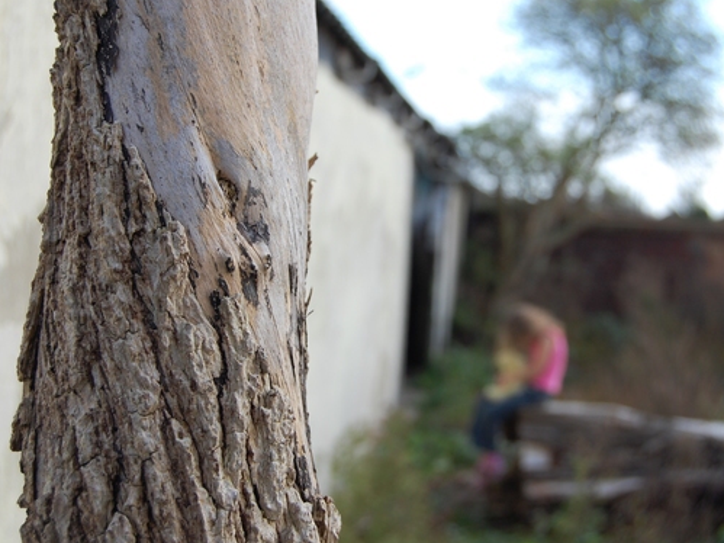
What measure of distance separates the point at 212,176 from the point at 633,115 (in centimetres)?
1115

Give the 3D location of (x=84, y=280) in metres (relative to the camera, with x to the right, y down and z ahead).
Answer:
(-0.43, 0.01, 1.23)

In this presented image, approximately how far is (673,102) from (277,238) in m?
11.2

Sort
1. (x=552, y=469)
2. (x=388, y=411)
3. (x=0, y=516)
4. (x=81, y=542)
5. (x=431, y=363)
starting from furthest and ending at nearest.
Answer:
1. (x=431, y=363)
2. (x=388, y=411)
3. (x=552, y=469)
4. (x=0, y=516)
5. (x=81, y=542)

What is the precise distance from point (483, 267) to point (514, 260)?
529 millimetres

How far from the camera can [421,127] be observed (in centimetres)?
829

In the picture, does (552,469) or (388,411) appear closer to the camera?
(552,469)

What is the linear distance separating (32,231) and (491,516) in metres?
4.15

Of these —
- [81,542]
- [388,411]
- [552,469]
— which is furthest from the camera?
[388,411]

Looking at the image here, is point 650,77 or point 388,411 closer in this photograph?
point 388,411

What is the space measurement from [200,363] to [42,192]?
1335 millimetres

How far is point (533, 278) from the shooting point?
11.6 metres

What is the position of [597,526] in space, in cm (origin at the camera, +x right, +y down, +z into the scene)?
(141, 153, 475)

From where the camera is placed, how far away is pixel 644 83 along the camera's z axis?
11.3 meters

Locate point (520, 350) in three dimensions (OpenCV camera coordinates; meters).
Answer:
(1.24, 0.62, 6.20)

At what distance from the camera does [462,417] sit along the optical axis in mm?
7815

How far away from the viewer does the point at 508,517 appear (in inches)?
215

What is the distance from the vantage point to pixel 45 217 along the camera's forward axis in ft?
4.29

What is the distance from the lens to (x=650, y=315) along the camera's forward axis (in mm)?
10408

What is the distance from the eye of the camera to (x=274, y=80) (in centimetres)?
139

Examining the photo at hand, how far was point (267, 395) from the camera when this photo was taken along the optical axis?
1.29 meters

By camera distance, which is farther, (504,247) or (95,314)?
(504,247)

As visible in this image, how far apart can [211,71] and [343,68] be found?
4.13 m
